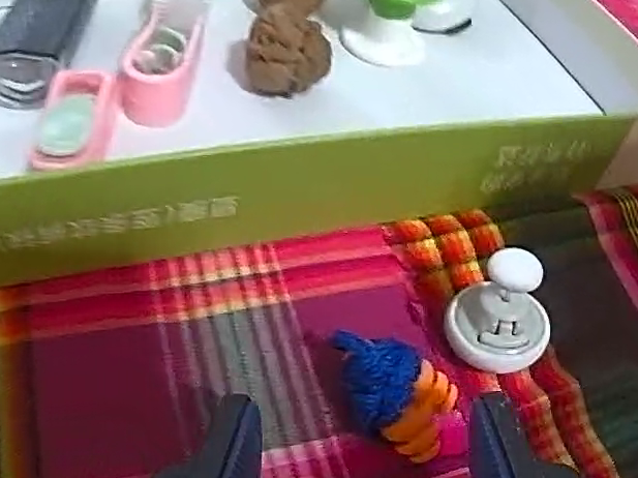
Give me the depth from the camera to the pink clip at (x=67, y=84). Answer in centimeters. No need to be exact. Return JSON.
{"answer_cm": 17}
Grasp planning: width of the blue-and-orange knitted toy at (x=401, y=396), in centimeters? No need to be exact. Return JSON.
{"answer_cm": 2}
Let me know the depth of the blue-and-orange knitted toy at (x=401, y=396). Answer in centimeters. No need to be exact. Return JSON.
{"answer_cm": 13}
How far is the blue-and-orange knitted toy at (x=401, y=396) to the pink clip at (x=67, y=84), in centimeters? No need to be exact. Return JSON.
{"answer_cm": 13}
